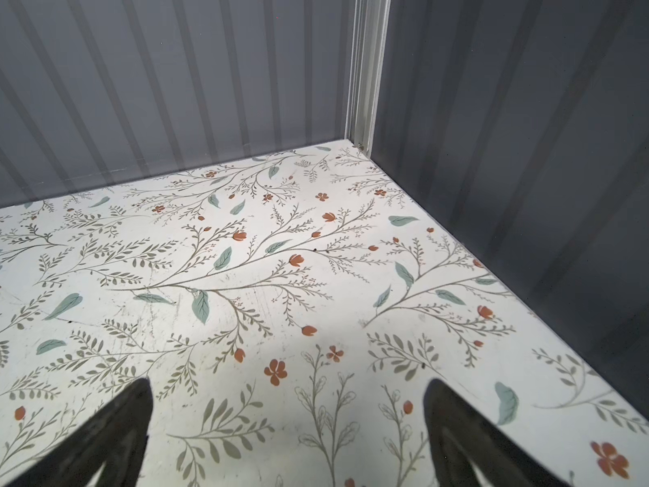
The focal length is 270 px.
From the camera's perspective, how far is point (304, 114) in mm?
447

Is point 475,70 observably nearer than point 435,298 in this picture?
No

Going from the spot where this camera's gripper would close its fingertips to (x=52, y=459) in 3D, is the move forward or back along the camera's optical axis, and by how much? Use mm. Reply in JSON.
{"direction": "back", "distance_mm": 39}

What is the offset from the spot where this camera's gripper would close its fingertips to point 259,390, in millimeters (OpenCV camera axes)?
(-34, 45, 90)

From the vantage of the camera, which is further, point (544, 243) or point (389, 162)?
point (389, 162)

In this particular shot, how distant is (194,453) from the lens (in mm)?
158

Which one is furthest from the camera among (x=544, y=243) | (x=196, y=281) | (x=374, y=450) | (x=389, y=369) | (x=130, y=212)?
(x=130, y=212)

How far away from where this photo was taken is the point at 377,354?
0.210 meters

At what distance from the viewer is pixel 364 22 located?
0.390 m

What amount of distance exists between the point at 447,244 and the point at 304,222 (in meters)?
0.150

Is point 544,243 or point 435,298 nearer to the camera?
point 435,298

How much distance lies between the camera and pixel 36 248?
264mm

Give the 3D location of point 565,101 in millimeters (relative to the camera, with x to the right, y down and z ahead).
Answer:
(184, -103, 236)

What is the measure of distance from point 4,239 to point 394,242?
443mm

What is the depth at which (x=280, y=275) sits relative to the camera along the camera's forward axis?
257 mm

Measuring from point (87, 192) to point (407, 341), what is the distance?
43.5cm

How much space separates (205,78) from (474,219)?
0.385 metres

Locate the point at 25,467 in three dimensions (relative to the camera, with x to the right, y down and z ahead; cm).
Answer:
(-18.0, 12.6, 14.4)

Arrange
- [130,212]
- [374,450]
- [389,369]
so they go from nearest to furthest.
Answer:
[374,450] → [389,369] → [130,212]

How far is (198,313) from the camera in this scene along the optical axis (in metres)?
0.224

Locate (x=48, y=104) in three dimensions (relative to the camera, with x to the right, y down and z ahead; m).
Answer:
(-0.360, -0.170, 0.309)

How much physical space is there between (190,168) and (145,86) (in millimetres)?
120

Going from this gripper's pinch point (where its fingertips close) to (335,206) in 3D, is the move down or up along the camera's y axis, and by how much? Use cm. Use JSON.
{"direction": "up", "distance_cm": 9.1}

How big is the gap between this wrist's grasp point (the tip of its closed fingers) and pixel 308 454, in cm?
9.6

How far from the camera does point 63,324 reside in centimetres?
20.8

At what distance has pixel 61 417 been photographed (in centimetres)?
16.2

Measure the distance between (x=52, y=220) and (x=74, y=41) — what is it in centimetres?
20.4
